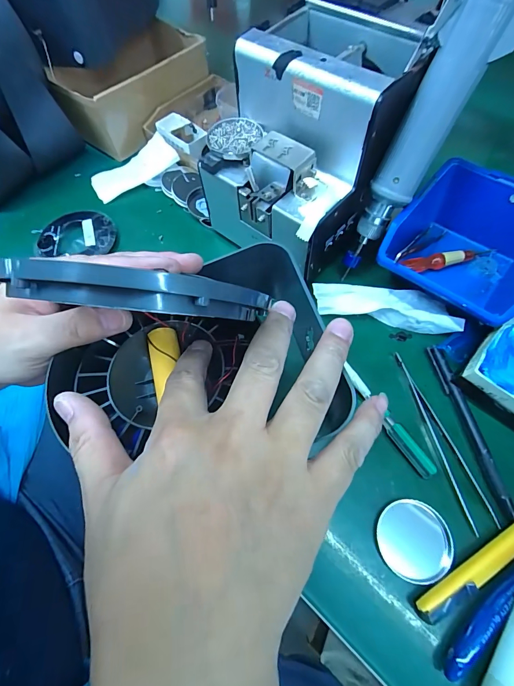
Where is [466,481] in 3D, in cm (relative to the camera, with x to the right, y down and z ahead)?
(15.0, 9.9, 23.7)

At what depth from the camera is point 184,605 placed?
12.1 centimetres

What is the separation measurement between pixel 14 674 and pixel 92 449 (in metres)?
0.205

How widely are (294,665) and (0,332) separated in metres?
0.448

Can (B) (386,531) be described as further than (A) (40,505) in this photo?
No

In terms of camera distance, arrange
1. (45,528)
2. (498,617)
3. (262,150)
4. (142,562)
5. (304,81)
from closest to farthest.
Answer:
(142,562) < (498,617) < (304,81) < (262,150) < (45,528)

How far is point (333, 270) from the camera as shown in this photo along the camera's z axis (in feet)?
1.059

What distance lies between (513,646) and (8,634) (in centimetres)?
33.4

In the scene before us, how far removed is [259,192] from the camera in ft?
0.886

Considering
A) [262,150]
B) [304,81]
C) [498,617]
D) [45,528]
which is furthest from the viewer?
[45,528]

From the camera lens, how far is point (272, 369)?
0.565ft

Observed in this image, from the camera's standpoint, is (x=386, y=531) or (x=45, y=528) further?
(x=45, y=528)

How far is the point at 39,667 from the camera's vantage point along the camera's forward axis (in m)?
0.250

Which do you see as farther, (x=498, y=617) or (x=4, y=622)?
(x=4, y=622)

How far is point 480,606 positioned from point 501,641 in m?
0.016

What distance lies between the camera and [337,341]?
0.624 ft

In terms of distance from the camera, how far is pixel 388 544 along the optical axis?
0.224 metres

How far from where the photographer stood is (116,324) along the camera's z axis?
21.4 cm

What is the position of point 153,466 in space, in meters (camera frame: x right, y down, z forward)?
(-0.046, 0.055, 0.146)

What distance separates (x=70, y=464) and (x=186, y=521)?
31.2cm

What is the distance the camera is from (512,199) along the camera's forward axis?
0.283 meters

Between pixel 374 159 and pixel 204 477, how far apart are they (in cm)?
25.5

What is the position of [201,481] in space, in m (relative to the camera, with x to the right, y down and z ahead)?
(-0.024, 0.059, 0.141)
